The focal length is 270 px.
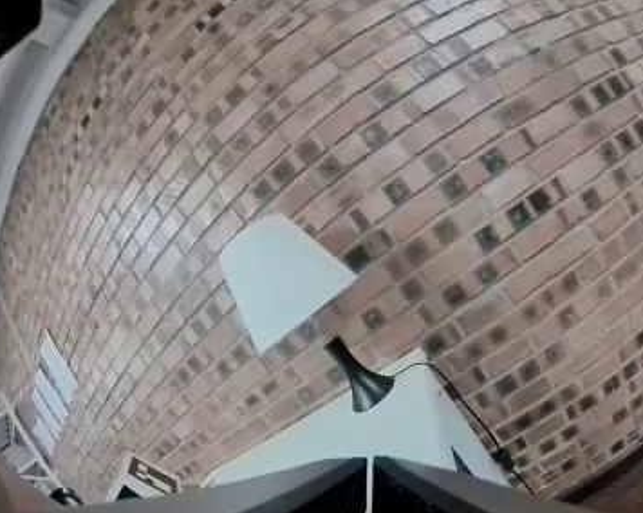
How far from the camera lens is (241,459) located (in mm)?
632

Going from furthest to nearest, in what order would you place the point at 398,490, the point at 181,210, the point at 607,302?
1. the point at 181,210
2. the point at 607,302
3. the point at 398,490

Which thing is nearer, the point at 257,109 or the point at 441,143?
the point at 441,143

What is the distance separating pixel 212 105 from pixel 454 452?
84.4 centimetres

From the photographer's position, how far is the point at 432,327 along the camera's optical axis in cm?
51.9

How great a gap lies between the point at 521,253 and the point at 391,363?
0.360m

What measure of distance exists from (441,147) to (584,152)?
31.2 cm

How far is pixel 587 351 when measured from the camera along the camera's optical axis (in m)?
0.410

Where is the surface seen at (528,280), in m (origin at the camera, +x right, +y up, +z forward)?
(0.416, -0.031, 0.460)

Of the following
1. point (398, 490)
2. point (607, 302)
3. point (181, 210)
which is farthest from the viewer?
point (181, 210)

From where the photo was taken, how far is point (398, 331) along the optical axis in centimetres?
54.0

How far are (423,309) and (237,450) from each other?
0.685 metres

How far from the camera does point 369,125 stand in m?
0.551

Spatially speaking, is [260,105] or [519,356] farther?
[260,105]

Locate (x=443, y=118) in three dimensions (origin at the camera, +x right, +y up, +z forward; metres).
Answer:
(0.230, 0.288, 0.508)

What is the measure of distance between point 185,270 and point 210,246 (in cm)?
10.2

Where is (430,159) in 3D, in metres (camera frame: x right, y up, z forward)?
(0.208, 0.198, 0.517)

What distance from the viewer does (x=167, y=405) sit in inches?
29.49

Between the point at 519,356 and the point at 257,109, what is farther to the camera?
the point at 257,109

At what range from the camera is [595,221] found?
413mm

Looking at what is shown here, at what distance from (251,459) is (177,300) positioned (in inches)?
18.15

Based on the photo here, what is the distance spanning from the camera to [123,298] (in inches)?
30.30

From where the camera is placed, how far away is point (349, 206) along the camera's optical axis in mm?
565
